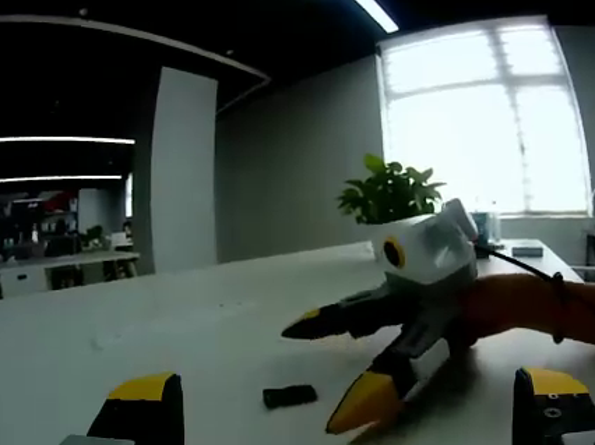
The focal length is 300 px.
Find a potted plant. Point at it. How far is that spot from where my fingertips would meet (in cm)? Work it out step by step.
Where the fingertips would meet: pixel (334, 355), depth ≈ 12.4 cm
Potted plant: pixel (397, 194), depth ≈ 93.1 cm
Ahead = object depth − fingertip depth = 93.1 − 12.4 = 80.7 cm
Right of the fingertips ≈ 18.4 cm
Down from the fingertips ≈ -20.0 cm
Total distance = √(ahead² + right² + down²) = √(80.7² + 18.4² + (-20.0)²) = 85.2 cm
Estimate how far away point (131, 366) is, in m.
0.24
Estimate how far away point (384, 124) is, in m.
2.48
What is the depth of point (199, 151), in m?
2.50
